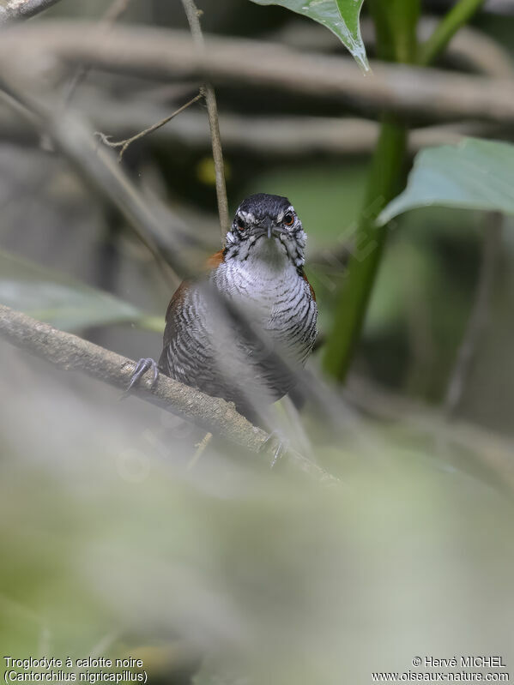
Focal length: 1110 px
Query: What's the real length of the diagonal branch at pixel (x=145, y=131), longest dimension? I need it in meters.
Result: about 0.03 metres
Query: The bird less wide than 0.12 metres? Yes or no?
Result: yes
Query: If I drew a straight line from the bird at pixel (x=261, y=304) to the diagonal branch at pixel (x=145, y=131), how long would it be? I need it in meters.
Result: about 0.07 metres
